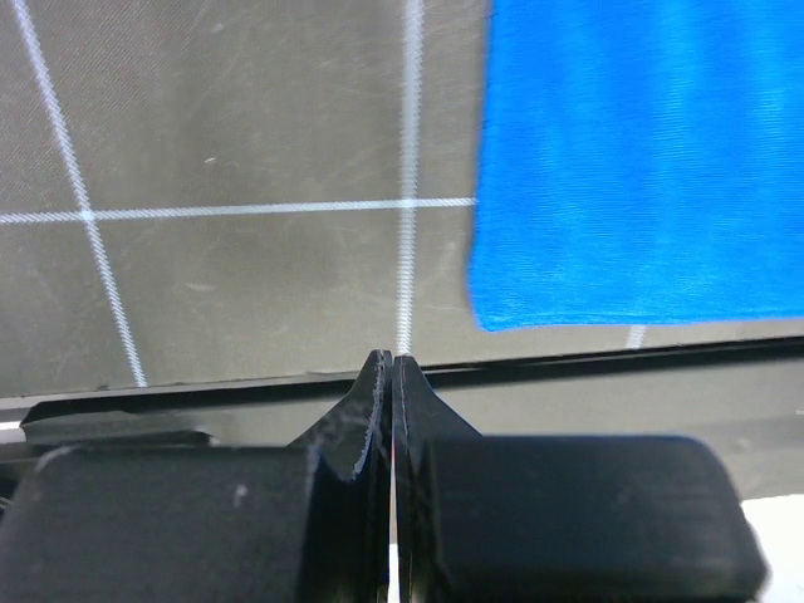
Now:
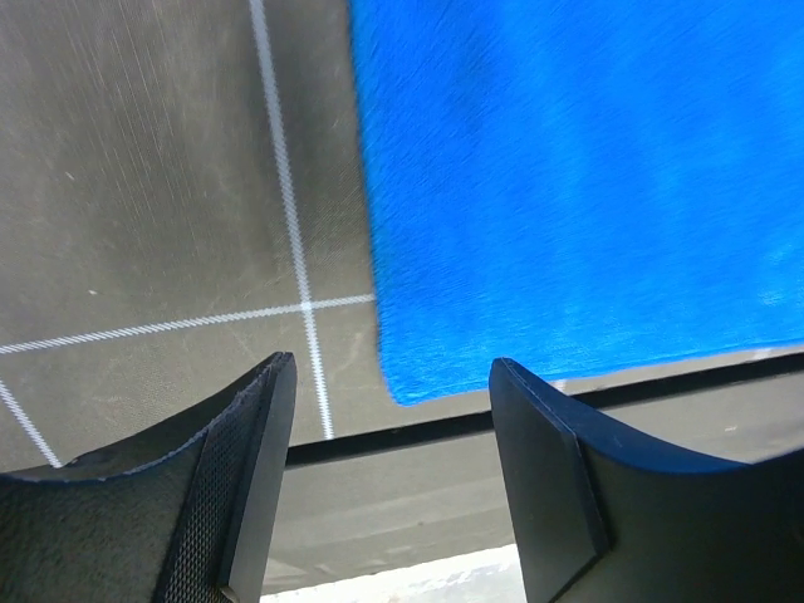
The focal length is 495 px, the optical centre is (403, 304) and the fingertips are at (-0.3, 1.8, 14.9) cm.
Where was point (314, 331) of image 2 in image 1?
[412, 233]
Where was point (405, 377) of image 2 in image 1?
[492, 297]
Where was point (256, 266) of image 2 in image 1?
[369, 150]
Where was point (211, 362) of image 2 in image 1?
[306, 257]
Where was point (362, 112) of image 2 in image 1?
out of view
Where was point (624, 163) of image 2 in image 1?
[731, 81]
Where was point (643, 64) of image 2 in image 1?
out of view
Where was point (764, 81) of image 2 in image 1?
out of view
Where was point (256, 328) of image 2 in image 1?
[357, 223]
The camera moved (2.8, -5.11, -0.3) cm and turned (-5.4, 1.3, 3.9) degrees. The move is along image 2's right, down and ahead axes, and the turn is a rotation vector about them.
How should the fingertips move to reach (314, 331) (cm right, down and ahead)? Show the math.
Same point in image 1: (412, 233)
Lens distortion: small
Corrected for the turn = (412, 233) rotated by (5.4, -1.3, -3.9) degrees = (394, 185)
Parallax in y = 185 - 331 = -146 px
Pixels from centre = 185 - 304 = -119 px
Depth = (focal length * move down - pixels from centre * move ahead) / parallax = (495 * (-5.11) - (-119) * (-0.3)) / (-146) = (-2529.45 - 35.7) / (-146) = -2565.15 / (-146) = 17.6 cm
Right of the camera = (x - centre x) * depth / focal length = (314 - 403) * 17.6 / 495 = -3.2 cm
Down from the camera = (y - centre y) * depth / focal length = (331 - 304) * 17.6 / 495 = 1.0 cm
From the fingertips = (right, down, depth) - fingertips = (-3.2, 1.0, 17.6) - (-0.3, 1.8, 14.9) = (-2.9, -0.8, 2.7) cm
Would closing now pinch that exact spot? no
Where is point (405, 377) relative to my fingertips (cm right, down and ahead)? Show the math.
Same point in image 1: (492, 297)
Lens distortion: small
Corrected for the turn = (492, 297) rotated by (5.4, -1.3, -3.9) degrees = (479, 245)
Parallax in y = 245 - 377 = -132 px
Pixels from centre = 245 - 304 = -59 px
Depth = (focal length * move down - pixels from centre * move ahead) / parallax = (495 * (-5.11) - (-59) * (-0.3)) / (-132) = (-2529.45 - 17.7) / (-132) = -2547.15 / (-132) = 19.3 cm
Right of the camera = (x - centre x) * depth / focal length = (405 - 403) * 19.3 / 495 = 0.1 cm
Down from the camera = (y - centre y) * depth / focal length = (377 - 304) * 19.3 / 495 = 2.8 cm
From the fingertips = (right, down, depth) - fingertips = (0.1, 2.8, 19.3) - (-0.3, 1.8, 14.9) = (0.4, 1.0, 4.4) cm
Would closing now pinch that exact spot? no
